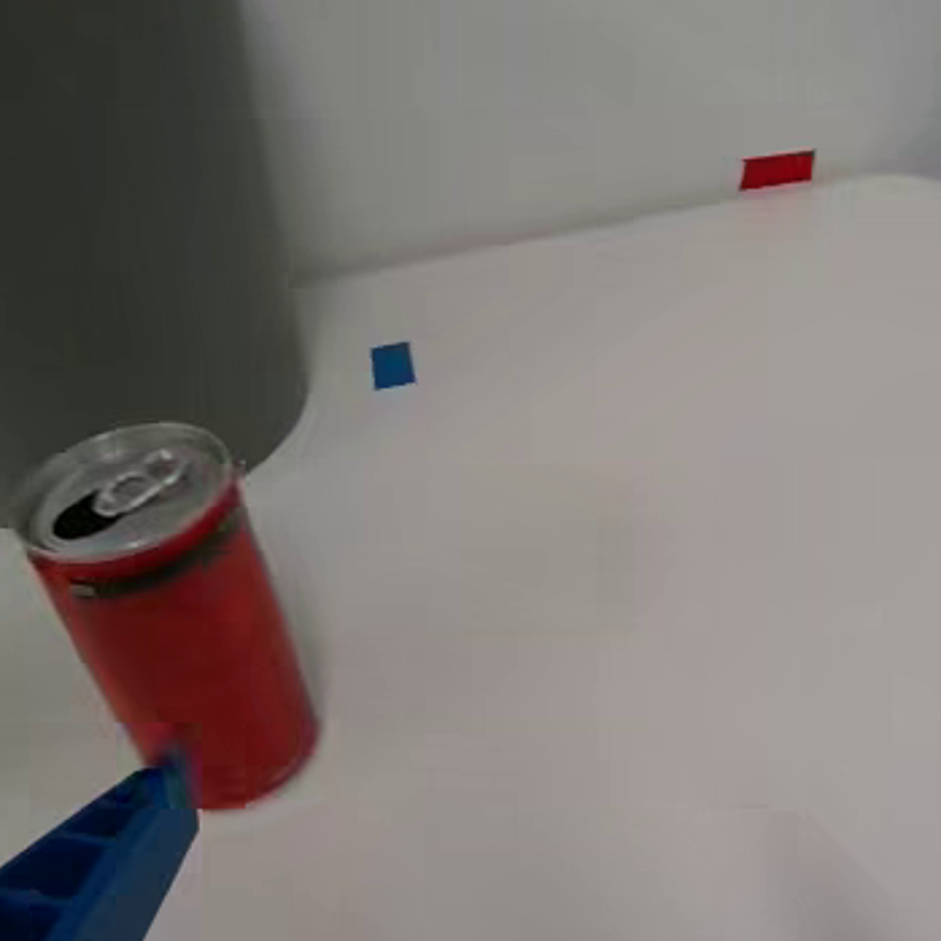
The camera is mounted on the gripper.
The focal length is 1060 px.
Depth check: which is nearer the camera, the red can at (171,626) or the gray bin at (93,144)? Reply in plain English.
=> That would be the red can.
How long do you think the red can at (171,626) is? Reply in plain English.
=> Around 112 millimetres, longest side.
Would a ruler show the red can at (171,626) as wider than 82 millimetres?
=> Nope
